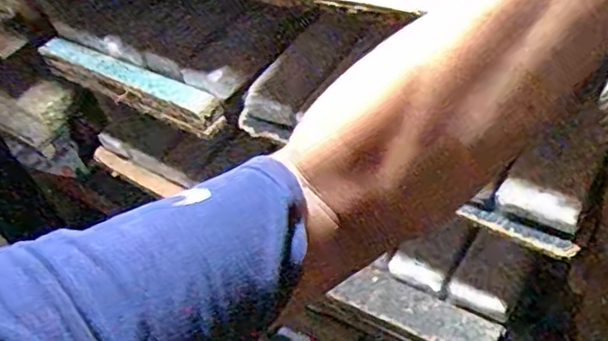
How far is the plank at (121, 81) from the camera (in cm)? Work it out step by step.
Edges: (40, 46), (225, 123)
True span ≈ 25.9 cm
Span in the image = √((225 − 40)² + (123 − 46)²) = 200 px
Focal length ≈ 610 px
Depth = focal length × true span ÷ span in the image = 610 × 25.9 ÷ 200 = 79.0 cm
